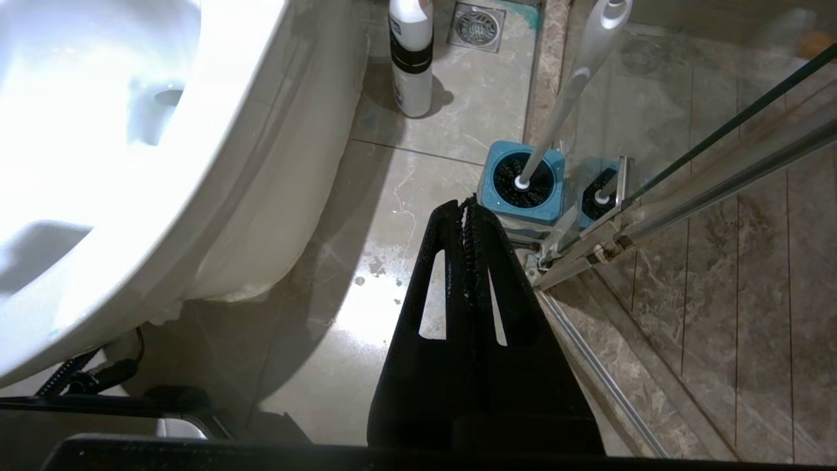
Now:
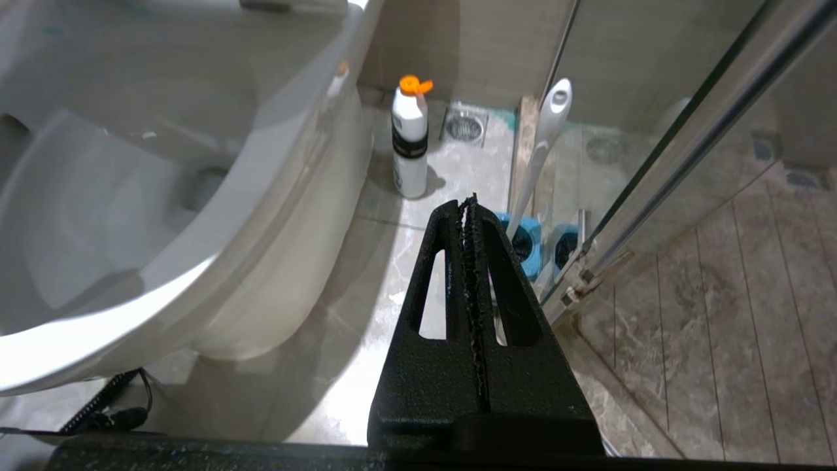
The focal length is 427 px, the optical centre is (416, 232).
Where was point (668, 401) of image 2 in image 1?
[685, 346]
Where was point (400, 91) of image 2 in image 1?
out of view
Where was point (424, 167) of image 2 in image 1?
[428, 81]
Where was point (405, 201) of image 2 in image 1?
[407, 121]
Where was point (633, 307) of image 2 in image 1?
[658, 245]
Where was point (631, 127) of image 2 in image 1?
[713, 55]
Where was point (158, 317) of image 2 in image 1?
[99, 313]
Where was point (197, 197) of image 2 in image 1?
[158, 127]
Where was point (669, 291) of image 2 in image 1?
[700, 227]
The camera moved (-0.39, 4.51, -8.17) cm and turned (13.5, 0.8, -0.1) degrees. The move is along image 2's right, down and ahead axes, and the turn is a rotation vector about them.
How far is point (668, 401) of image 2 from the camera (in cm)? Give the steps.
Same point in image 1: (685, 346)
Lens distortion: small
Without the rotation = (685, 346) rotated by (-13.5, -0.8, 0.1) degrees = (702, 462)
Shift in y = 462 - 401 = 61 px
Pixels from centre = 462 - 232 = 230 px
Depth = (focal length · move down - pixels from centre · move ahead) / shift = (427 · 4.51 - 230 · (-8.17)) / 61 = (1925.77 - (-1879.1)) / 61 = 3804.87 / 61 = 62.4 cm
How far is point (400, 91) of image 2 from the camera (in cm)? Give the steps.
Same point in image 1: out of view, so can't triangulate
Depth by eye ≈ 64.3 cm
